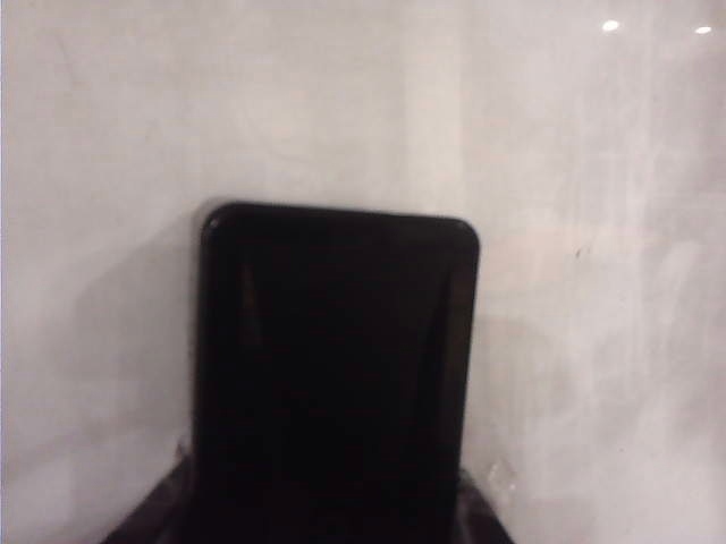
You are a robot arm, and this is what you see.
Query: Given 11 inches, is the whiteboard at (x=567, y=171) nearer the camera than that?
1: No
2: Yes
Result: 2
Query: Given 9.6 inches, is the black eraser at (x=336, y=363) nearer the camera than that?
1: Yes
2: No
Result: 1
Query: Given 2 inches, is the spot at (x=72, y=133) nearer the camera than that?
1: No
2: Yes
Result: 1
